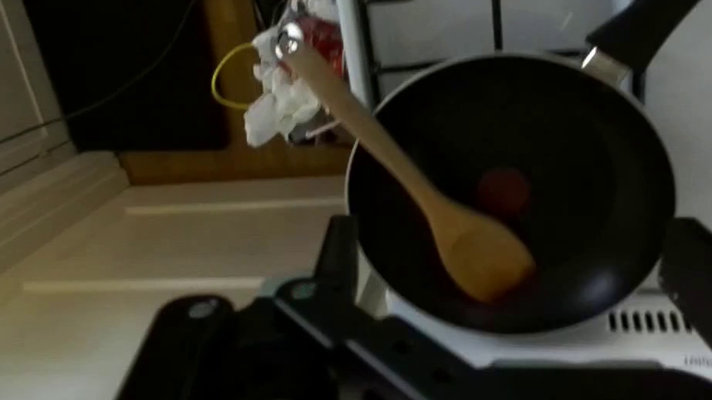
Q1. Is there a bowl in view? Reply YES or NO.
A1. NO.

